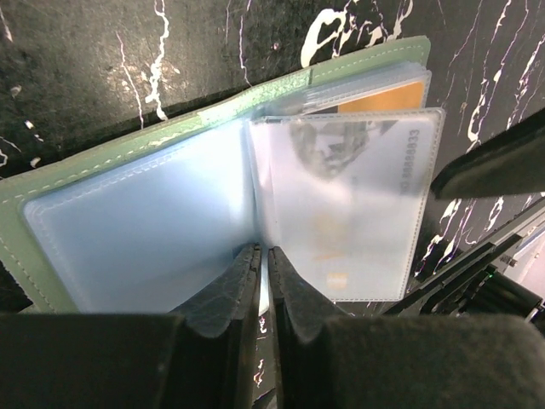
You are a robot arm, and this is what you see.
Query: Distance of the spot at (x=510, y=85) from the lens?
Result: around 23.1 cm
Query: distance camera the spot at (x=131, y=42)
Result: around 8.7 cm
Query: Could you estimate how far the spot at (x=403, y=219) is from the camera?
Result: around 13.7 cm
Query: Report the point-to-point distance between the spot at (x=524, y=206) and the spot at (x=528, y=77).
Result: around 22.7 cm
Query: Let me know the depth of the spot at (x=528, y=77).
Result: around 24.3 cm
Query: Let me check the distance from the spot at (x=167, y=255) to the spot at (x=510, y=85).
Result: around 23.4 cm
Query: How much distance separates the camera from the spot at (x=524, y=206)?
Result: around 41.8 cm
